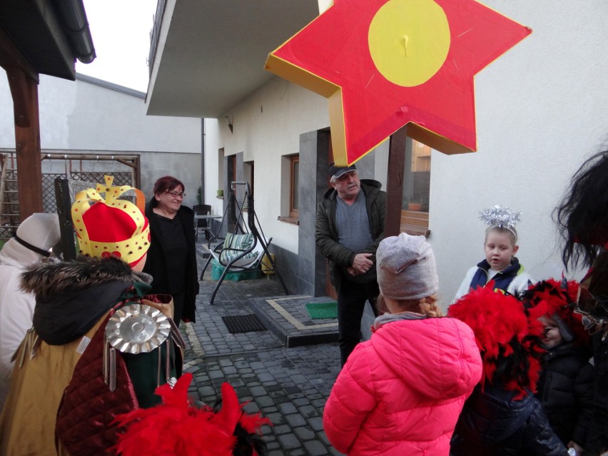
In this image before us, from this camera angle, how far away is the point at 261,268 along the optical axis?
7707mm

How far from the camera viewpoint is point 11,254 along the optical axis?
206cm

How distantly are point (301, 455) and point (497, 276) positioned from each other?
1.63m

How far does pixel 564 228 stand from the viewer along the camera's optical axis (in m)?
1.59

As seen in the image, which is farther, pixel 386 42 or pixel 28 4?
pixel 28 4

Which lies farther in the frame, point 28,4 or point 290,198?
point 290,198

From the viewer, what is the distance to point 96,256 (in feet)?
5.20

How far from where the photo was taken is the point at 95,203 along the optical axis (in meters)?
1.66

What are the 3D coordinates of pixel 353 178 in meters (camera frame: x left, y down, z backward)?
(-0.36, -0.37, -3.19)

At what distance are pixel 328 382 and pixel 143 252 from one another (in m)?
2.54

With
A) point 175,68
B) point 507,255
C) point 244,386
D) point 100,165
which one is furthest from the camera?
point 100,165

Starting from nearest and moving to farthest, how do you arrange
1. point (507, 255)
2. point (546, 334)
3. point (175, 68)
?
point (546, 334) → point (507, 255) → point (175, 68)

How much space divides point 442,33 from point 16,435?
200cm

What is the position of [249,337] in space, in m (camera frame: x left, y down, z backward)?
(0.61, 1.23, -4.89)

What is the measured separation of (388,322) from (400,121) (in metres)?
0.72

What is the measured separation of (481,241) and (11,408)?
275 cm

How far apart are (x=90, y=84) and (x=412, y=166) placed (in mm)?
17601

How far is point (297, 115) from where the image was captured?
6.62 m

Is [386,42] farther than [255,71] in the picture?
No

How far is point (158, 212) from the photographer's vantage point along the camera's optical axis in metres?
3.52

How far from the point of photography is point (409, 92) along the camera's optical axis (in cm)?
160

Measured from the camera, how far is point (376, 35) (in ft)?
5.04

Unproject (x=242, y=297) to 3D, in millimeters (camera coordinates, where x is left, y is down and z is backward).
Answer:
(931, 1056, -6641)
